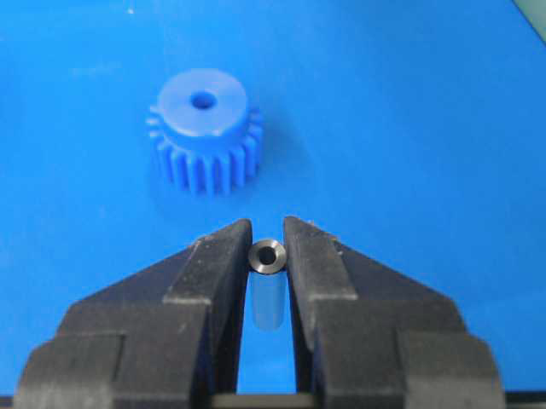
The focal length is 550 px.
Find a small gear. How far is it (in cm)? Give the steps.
Position in the image: (206, 131)
Endpoints: (204, 69), (204, 191)
Size in the image = 191 - 69 = 122 px
Real size: about 6.8 cm
Distance = focal length * real size / size in the image = 550 * 6.8 / 122 = 30.7 cm
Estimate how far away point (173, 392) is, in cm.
6.2
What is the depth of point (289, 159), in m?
0.331
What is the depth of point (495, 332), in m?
0.276
